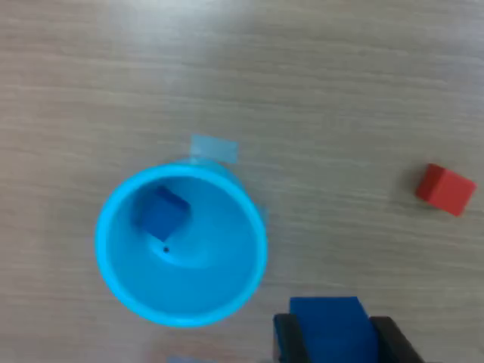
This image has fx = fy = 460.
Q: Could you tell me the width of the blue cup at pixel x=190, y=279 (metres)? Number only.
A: 0.101
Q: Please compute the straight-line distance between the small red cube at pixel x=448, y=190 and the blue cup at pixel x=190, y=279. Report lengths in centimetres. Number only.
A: 18.4
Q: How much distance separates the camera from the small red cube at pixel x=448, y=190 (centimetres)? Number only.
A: 30.8
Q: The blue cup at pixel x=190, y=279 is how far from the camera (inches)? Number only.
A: 12.8
